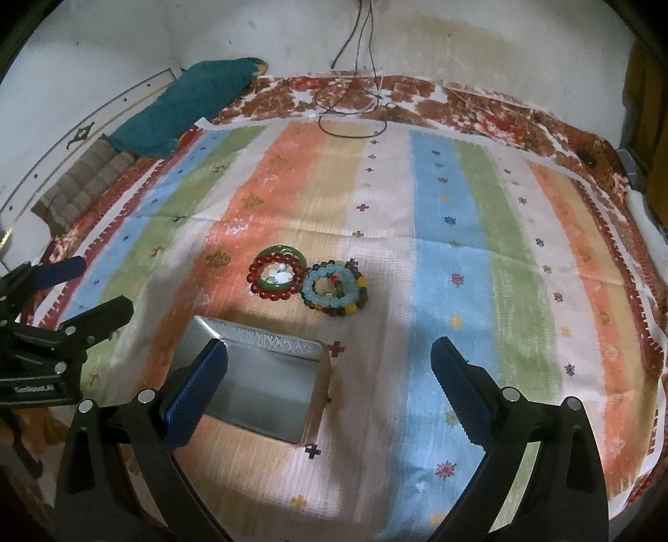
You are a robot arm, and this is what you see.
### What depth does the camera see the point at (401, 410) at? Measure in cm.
22.2 centimetres or so.

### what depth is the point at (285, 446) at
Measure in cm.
Its depth is about 20.5 centimetres.

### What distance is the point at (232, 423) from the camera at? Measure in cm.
Close to 21.7 centimetres.

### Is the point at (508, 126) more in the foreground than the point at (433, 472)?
no

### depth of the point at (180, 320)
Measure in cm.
Around 28.5 centimetres.

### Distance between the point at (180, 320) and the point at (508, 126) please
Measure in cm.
The distance is about 96.8 centimetres.

